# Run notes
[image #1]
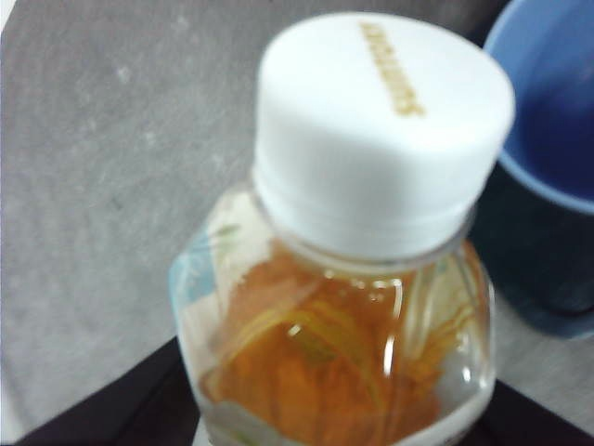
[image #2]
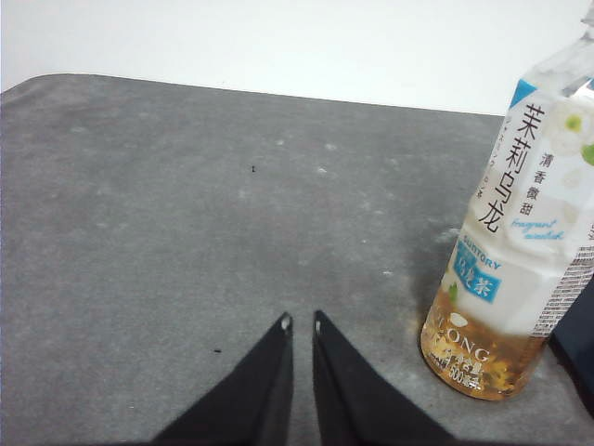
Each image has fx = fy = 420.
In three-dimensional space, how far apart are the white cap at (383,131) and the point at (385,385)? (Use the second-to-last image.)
Around 12.4 cm
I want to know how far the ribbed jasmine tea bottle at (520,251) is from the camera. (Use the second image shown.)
Around 20.0 cm
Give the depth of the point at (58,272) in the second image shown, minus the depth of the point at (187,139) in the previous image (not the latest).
-6.0 cm
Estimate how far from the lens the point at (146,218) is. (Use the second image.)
Around 36.0 cm
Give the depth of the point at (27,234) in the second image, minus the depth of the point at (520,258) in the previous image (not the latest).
9.6 cm
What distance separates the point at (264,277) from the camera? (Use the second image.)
Around 31.6 cm
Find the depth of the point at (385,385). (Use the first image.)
Around 11.0 cm
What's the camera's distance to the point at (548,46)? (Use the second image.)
Around 65.6 cm
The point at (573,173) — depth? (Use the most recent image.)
Around 17.4 cm
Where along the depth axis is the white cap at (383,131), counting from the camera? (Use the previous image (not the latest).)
Around 19.8 cm
